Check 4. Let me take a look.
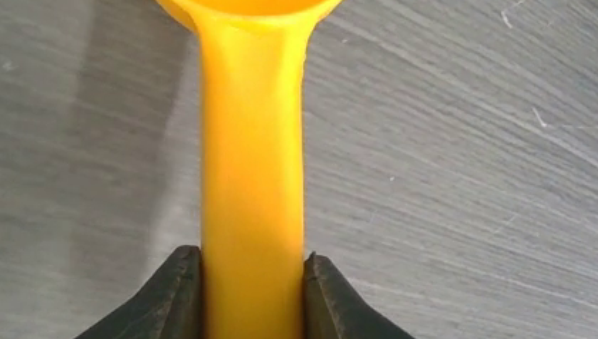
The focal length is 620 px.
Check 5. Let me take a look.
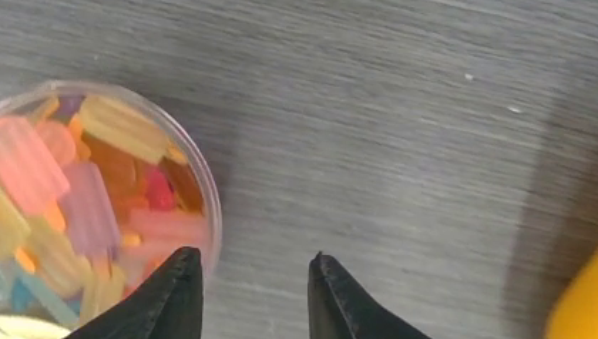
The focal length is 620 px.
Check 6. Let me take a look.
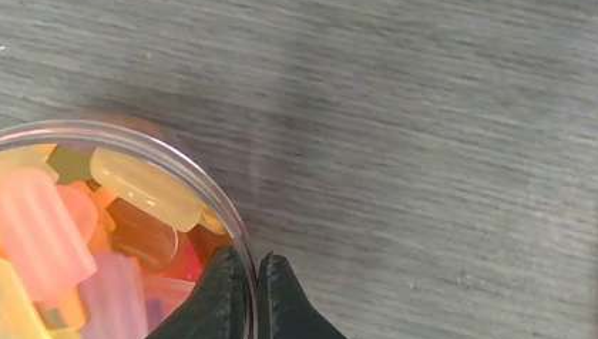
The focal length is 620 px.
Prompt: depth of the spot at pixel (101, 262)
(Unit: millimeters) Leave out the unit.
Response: 133

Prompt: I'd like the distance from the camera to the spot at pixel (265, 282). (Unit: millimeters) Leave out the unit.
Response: 122

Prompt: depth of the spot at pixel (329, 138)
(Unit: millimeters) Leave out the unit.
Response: 179

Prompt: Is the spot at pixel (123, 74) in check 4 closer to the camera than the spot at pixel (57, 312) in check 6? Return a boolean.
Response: False

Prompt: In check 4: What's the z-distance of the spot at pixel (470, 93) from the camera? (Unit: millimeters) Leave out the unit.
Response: 248

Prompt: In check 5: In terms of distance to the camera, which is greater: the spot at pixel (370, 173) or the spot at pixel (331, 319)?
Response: spot at pixel (370, 173)

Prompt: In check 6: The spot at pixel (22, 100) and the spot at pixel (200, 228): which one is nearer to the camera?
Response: spot at pixel (200, 228)

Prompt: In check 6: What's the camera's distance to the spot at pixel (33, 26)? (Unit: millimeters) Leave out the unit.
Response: 185

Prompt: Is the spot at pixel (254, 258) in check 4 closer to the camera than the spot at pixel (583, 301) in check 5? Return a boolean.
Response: True

